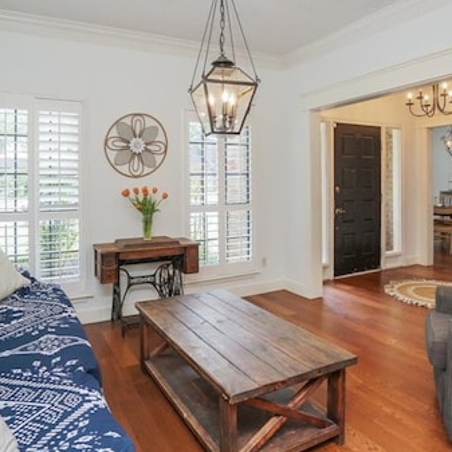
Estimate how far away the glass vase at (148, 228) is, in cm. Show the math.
Opposite edges: (147, 214), (147, 239)
Physical span ≈ 24.5 cm
Apparent span = 239 − 214 = 25 px
Focal length ≈ 380 px
Depth = focal length × physical span ÷ apparent span = 380 × 24.5 ÷ 25 = 372.4 cm
